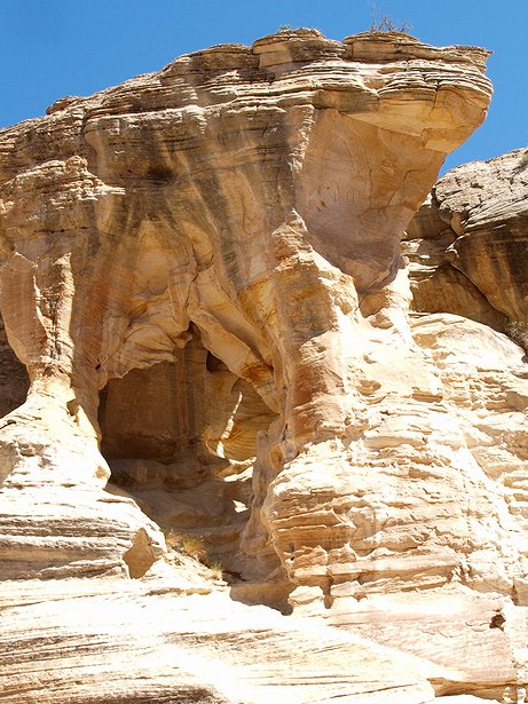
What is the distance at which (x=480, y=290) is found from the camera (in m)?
17.6

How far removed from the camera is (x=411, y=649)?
34.8 ft

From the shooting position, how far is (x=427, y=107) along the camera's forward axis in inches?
568

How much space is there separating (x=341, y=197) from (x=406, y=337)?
1926mm

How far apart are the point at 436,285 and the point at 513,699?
8.05 m

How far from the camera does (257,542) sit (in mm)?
12936

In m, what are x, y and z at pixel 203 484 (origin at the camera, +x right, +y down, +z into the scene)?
(-0.81, 1.76, 15.54)

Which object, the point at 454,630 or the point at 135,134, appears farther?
the point at 135,134

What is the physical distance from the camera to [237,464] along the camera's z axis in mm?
16789

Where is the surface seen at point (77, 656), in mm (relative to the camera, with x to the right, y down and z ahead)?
(-1620, 2643, 10089)

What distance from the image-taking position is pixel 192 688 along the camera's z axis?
978 centimetres

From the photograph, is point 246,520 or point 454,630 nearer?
point 454,630

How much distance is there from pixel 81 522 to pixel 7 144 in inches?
231

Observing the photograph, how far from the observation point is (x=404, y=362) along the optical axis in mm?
13207

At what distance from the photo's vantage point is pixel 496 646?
1093 cm

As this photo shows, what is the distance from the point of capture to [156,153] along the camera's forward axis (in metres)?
14.3

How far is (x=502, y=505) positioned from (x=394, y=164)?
4581 millimetres

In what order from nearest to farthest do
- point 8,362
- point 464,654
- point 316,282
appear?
point 464,654 → point 316,282 → point 8,362

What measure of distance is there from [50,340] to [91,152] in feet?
8.28

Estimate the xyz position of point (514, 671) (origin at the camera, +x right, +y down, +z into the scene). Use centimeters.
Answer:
(233, 297, 1087)

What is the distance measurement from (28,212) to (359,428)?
505 cm

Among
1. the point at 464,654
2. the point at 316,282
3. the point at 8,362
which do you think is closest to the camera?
the point at 464,654

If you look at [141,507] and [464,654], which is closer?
[464,654]
